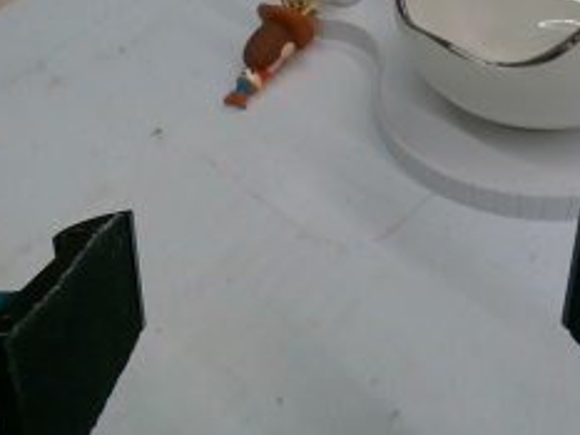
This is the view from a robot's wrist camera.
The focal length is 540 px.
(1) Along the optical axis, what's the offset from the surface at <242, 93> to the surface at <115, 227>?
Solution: -9.4 inches
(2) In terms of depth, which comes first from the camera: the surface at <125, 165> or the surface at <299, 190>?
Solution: the surface at <299, 190>
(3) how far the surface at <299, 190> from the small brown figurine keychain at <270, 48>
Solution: 4.1 inches
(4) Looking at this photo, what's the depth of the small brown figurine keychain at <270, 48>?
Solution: 13.0 inches
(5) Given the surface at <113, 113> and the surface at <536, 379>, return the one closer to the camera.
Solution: the surface at <536, 379>
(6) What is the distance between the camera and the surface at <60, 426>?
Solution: 2.8 inches
